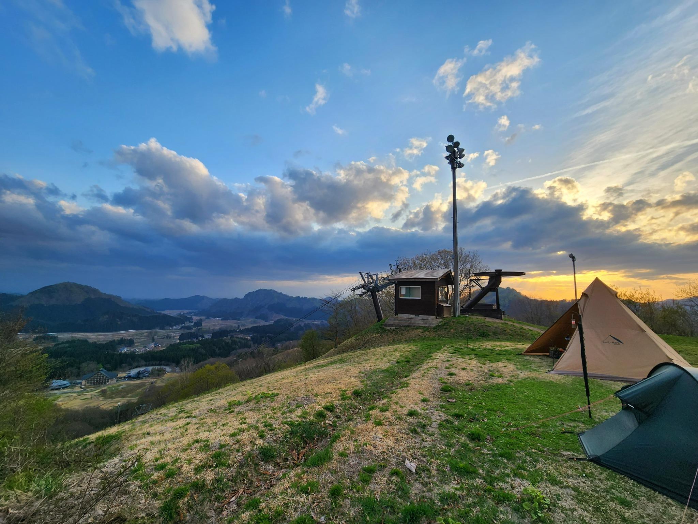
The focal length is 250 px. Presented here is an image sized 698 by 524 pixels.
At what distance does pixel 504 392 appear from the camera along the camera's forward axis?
10453 mm

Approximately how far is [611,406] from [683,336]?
28.3 meters

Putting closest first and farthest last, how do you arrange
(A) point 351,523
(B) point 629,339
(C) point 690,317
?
(A) point 351,523
(B) point 629,339
(C) point 690,317

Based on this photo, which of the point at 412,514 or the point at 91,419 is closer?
the point at 412,514

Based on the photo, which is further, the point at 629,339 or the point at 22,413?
the point at 22,413

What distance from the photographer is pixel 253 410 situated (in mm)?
10062

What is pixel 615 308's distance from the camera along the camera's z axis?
38.5 feet

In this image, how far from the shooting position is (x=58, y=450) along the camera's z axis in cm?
730

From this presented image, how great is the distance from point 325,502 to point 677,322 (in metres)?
53.3

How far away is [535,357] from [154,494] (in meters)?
18.8

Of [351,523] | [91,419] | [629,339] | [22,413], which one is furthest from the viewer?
[91,419]

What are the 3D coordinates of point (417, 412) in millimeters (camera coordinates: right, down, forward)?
(2398, 5269, 8797)

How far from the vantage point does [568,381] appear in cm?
1122

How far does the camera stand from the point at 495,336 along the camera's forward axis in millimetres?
23203

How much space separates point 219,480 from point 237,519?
1396mm

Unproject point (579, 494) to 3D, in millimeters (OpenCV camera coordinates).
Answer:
(4489, 4535, 4887)

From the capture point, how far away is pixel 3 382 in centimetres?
1688

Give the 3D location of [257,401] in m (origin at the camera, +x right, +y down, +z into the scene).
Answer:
(-4.07, 6.18, 11.10)

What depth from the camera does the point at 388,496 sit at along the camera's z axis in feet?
17.0

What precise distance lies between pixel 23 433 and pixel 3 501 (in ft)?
26.8

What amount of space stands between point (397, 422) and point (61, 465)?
30.3 ft

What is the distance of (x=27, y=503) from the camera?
14.4 feet

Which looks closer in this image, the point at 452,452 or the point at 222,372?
the point at 452,452
